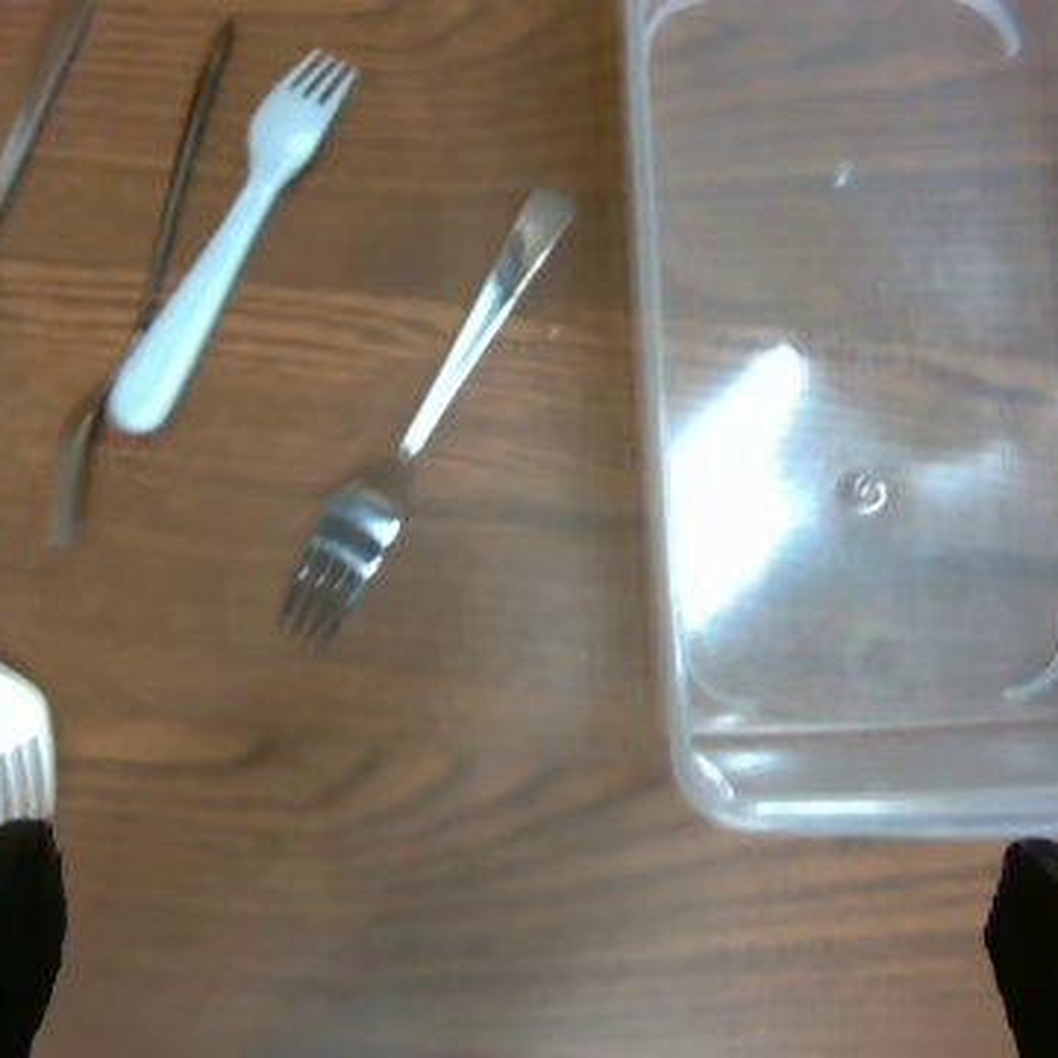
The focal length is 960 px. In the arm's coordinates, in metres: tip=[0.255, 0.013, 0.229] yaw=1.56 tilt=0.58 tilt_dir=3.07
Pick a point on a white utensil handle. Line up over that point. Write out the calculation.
White utensil handle: at (154, 377)
Going straight down, the gripper lands at: (502, 710)
Error right in the image ≈ -0.124 m
Error up in the image ≈ 0.116 m
Image right, in the arm's axes = (cos(yaw), sin(yaw)) = (cos(1.56), sin(1.56)) = (0.011, 1.000)
Image up, in the arm's axes = (-sin(yaw), cos(yaw)) = (-1.000, 0.011)
Move = error right × image right + error up × image up = -0.124 × (0.011, 1.000) + 0.116 × (-1.000, 0.011) = (-0.117, -0.123) m
Goal = tip + move = (0.255, 0.013) + (-0.117, -0.123) = (0.138, -0.110) m
Distance to move = √((-0.117)² + (-0.123)²) = 0.170 m
Lined up to begin with (within 0.02 m)? 0.170 ≥ 0.02, so no
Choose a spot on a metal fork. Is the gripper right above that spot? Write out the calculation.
Metal fork: at (362, 518)
Going straight down, the gripper lands at: (502, 710)
Error right in the image ≈ -0.050 m
Error up in the image ≈ 0.066 m
Image right, in the arm's axes = (cos(yaw), sin(yaw)) = (cos(1.56), sin(1.56)) = (0.011, 1.000)
Image up, in the arm's axes = (-sin(yaw), cos(yaw)) = (-1.000, 0.011)
Move = error right × image right + error up × image up = -0.050 × (0.011, 1.000) + 0.066 × (-1.000, 0.011) = (-0.067, -0.049) m
Goal = tip + move = (0.255, 0.013) + (-0.067, -0.049) = (0.188, -0.036) m
Distance to move = √((-0.067)² + (-0.049)²) = 0.083 m
Lined up (within 0.02 m)? 0.083 ≥ 0.02, so no
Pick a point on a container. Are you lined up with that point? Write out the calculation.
Container: at (977, 648)
Going straight down, the gripper lands at: (502, 710)
Error right in the image ≈ 0.170 m
Error up in the image ≈ 0.023 m
Image right, in the arm's axes = (cos(yaw), sin(yaw)) = (cos(1.56), sin(1.56)) = (0.011, 1.000)
Image up, in the arm's axes = (-sin(yaw), cos(yaw)) = (-1.000, 0.011)
Move = error right × image right + error up × image up = 0.170 × (0.011, 1.000) + 0.023 × (-1.000, 0.011) = (-0.021, 0.170) m
Goal = tip + move = (0.255, 0.013) + (-0.021, 0.170) = (0.234, 0.183) m
Distance to move = √((-0.021)² + 0.170²) = 0.171 m
Lined up (within 0.02 m)? 0.171 ≥ 0.02, so no
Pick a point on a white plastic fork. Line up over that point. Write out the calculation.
White plastic fork: at (298, 113)
Going straight down, the gripper lands at: (502, 710)
Error right in the image ≈ -0.076 m
Error up in the image ≈ 0.215 m
Image right, in the arm's axes = (cos(yaw), sin(yaw)) = (cos(1.56), sin(1.56)) = (0.011, 1.000)
Image up, in the arm's axes = (-sin(yaw), cos(yaw)) = (-1.000, 0.011)
Move = error right × image right + error up × image up = -0.076 × (0.011, 1.000) + 0.215 × (-1.000, 0.011) = (-0.216, -0.074) m
Goal = tip + move = (0.255, 0.013) + (-0.216, -0.074) = (0.039, -0.061) m
Distance to move = √((-0.216)² + (-0.074)²) = 0.228 m
Lined up to begin with (within 0.02 m)? 0.228 ≥ 0.02, so no
